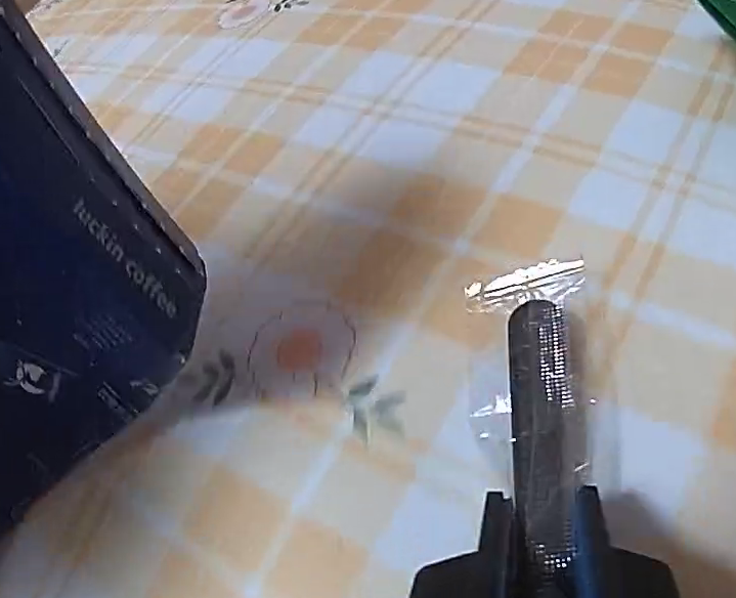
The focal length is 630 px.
Comparing how far the point at (551, 143) and the point at (240, 57) are from the camera, the farther is the point at (240, 57).
Comparing how far the point at (130, 102) and the point at (474, 307) are from the camera, the farther is the point at (130, 102).
Comparing how far the point at (645, 166) and the point at (172, 146) are from the camera, the farther is the point at (172, 146).
Relative to the camera, the point at (484, 588) sits at a depth of 8.7 centimeters.
In the real scene, the point at (240, 57) and the point at (130, 102) are separated by 6.0 centimeters, point to point.
